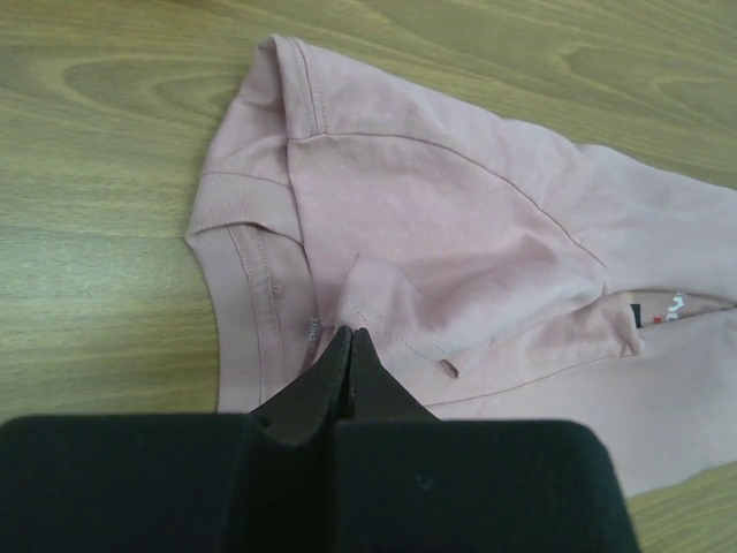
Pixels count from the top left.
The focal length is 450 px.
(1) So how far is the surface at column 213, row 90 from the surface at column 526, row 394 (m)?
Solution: I'd say 0.242 meters.
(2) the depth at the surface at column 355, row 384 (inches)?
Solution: It's 3.8 inches away.
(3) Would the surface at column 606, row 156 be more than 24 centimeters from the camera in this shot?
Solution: Yep.
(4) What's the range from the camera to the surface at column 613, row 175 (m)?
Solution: I'd say 0.315 meters.
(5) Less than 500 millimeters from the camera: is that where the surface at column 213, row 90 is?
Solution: Yep.
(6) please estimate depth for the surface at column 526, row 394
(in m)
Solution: It's roughly 0.277 meters from the lens.
